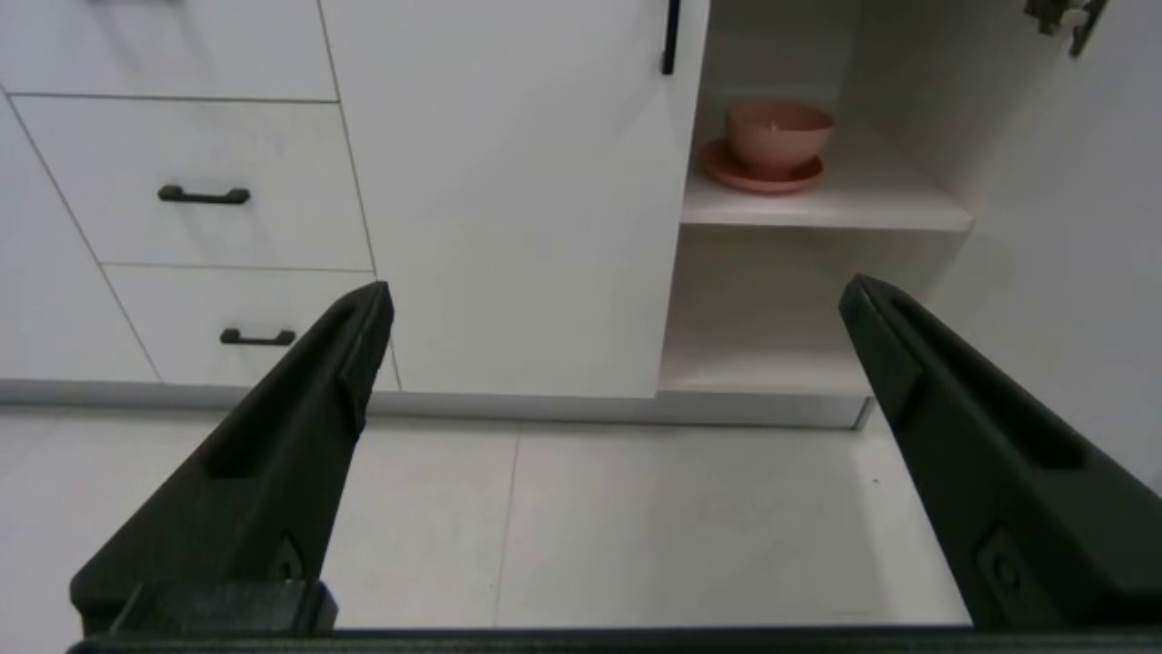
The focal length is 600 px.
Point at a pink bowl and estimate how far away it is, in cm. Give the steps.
Position in the image: (796, 135)
Edge pixels: (727, 138), (828, 138)
Size in pixels = 828 - 727 = 101 px
Actual size: about 13.2 cm
Distance from the camera = focal length * actual size / size in pixels = 600 * 13.2 / 101 = 78.4 cm
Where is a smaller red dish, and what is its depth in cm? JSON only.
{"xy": [728, 171], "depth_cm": 82.0}
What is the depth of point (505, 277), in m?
0.784
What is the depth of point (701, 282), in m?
1.098
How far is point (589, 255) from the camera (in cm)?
76.5
